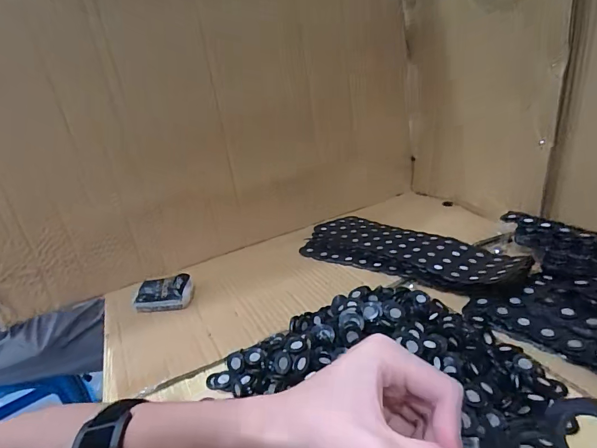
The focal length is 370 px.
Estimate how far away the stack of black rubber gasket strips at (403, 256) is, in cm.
52.4
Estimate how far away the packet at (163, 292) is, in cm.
46.9
